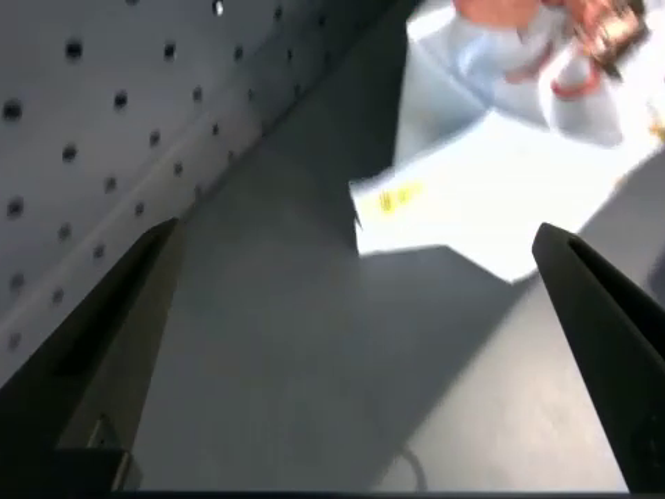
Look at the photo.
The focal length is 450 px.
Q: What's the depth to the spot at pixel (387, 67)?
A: 9.6 inches.
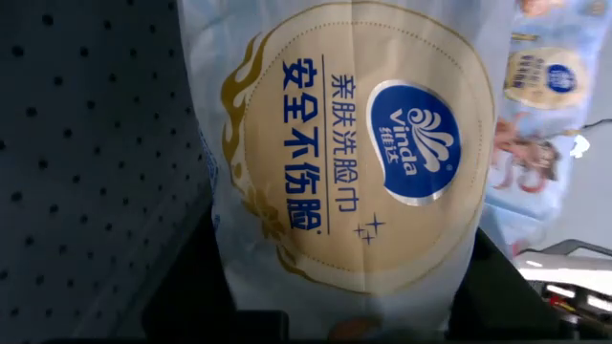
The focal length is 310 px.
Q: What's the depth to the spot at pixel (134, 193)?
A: 10.7 inches.
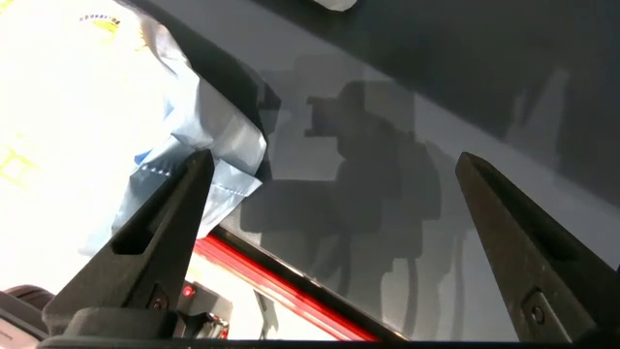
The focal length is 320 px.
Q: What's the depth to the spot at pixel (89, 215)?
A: 4.1 inches.
